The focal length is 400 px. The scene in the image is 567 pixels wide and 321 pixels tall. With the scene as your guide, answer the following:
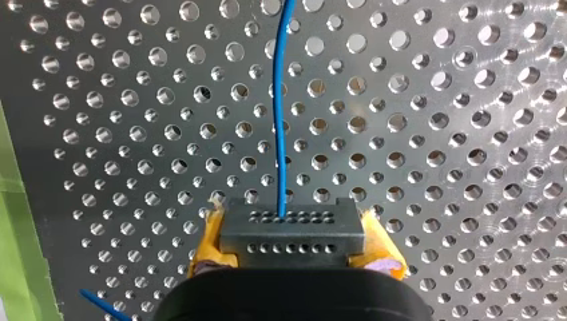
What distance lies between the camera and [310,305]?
74 millimetres

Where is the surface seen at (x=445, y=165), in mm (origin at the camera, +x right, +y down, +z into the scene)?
(85, -3, 213)

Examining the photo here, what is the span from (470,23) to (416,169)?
74 mm

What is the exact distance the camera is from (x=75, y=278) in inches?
10.57

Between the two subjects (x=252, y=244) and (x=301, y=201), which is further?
(x=301, y=201)

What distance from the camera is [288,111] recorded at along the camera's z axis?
8.28 inches

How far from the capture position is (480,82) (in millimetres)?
197

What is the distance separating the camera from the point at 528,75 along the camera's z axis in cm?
19.2

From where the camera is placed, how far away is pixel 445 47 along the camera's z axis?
19.1cm

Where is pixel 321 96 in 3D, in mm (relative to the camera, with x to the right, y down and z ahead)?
(19, -38, 206)

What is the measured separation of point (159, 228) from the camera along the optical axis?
0.25 m

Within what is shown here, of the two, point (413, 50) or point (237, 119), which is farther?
point (237, 119)

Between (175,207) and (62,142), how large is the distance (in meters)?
0.07

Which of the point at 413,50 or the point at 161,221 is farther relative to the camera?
the point at 161,221

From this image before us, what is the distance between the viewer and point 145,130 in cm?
22.2

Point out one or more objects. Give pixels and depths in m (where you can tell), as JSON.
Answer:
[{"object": "dark grey rectangular connector", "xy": [290, 232], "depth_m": 0.114}, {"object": "perforated metal table", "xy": [433, 134], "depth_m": 0.207}, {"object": "thin blue cable", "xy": [280, 100]}]

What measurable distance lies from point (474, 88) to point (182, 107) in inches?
5.82

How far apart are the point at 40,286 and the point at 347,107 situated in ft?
0.78
